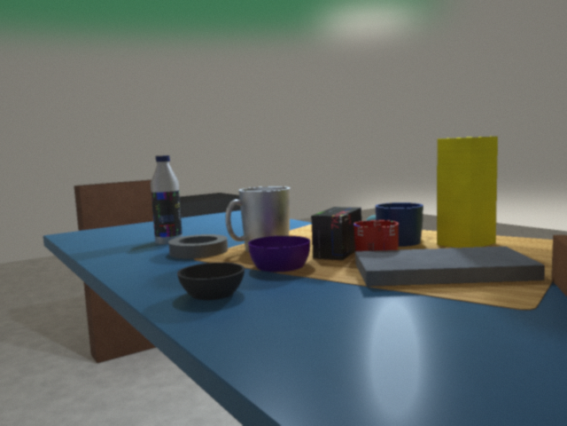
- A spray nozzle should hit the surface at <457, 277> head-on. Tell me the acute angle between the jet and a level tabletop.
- 0 deg
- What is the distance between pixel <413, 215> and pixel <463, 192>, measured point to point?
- 100 millimetres
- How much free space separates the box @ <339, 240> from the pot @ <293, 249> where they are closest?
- 20 millimetres
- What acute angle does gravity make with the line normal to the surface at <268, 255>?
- 83 deg
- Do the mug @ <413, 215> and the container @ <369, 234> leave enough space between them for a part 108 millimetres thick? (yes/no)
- No
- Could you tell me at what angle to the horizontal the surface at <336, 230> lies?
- 90 deg
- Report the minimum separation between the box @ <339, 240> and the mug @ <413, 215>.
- 38 millimetres
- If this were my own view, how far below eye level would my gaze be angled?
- 8 deg
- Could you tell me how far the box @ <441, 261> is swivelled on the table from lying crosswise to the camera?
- 1 deg
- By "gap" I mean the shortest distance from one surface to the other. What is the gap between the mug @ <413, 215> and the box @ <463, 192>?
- 28 millimetres
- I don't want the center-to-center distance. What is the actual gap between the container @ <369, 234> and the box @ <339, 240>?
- 10 millimetres
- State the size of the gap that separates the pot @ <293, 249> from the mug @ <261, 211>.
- 45 millimetres
